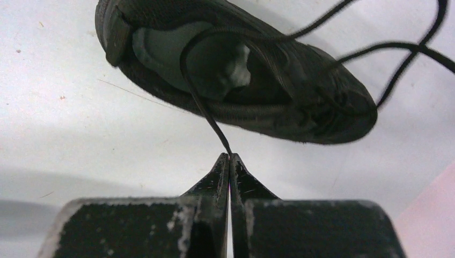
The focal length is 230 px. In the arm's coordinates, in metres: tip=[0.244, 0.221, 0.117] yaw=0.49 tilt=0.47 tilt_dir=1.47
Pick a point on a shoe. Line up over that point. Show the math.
Shoe: pixel (146, 20)
Where the gripper would land: (199, 97)
Error right in the image ~ -0.037 m
Error up in the image ~ 0.082 m
Image right, in the arm's axes = (cos(yaw), sin(yaw)) = (cos(0.49), sin(0.49)) = (0.882, 0.471)
Image up, in the arm's axes = (-sin(yaw), cos(yaw)) = (-0.471, 0.882)
Move = error right * image right + error up * image up = -0.037 * (0.882, 0.471) + 0.082 * (-0.471, 0.882) = (-0.071, 0.055) m
New position = tip + move = (0.244, 0.221) + (-0.071, 0.055) = (0.173, 0.276) m
Distance to move = sqrt((-0.071)**2 + 0.055**2) = 0.090 m
Lined up to begin with (within 0.02 m)? 0.090 >= 0.02, so no
